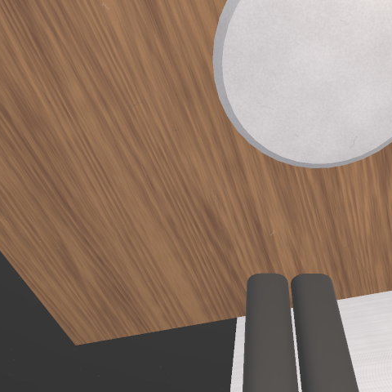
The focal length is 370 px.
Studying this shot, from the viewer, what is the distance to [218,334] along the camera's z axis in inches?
63.50

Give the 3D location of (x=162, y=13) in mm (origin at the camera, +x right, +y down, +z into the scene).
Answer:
(-14, -79, 164)

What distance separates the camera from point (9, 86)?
0.195m

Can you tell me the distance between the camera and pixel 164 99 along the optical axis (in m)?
0.183

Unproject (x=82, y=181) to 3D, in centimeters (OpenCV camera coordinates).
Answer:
(-6.1, -0.8, 21.6)

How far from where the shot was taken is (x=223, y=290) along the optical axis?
24.2cm

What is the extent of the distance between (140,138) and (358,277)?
15.4 centimetres

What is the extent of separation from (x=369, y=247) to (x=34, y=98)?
197 mm

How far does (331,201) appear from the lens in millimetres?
195

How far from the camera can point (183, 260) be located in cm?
23.4

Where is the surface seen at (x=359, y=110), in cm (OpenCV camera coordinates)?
(6.3, -3.3, 13.4)

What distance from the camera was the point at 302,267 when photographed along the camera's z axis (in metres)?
0.221

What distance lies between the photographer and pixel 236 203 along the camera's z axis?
20.6 centimetres

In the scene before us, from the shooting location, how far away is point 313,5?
120mm
